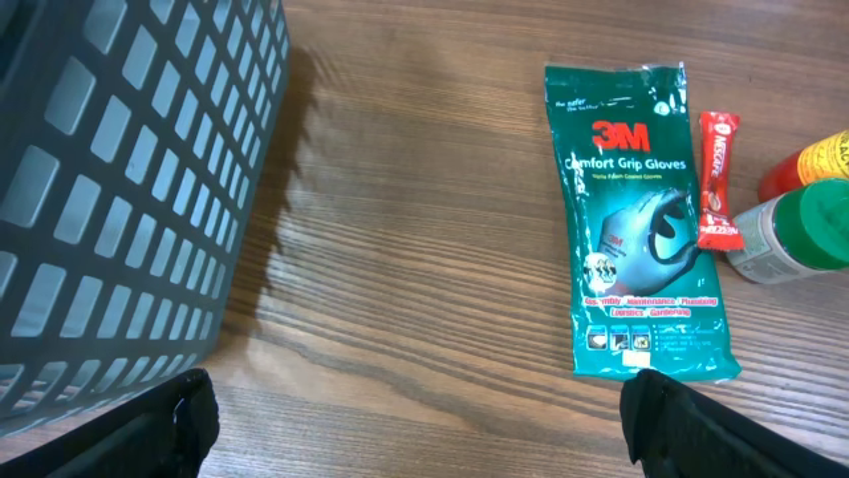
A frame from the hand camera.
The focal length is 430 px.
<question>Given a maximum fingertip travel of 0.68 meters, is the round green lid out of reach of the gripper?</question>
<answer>Nope.</answer>
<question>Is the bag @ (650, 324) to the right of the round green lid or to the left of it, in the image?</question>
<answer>Left.</answer>
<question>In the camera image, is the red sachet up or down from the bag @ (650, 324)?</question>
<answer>Up.</answer>
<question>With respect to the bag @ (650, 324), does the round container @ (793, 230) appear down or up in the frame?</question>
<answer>Up.</answer>
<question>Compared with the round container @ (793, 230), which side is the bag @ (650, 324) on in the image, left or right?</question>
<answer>Left.</answer>
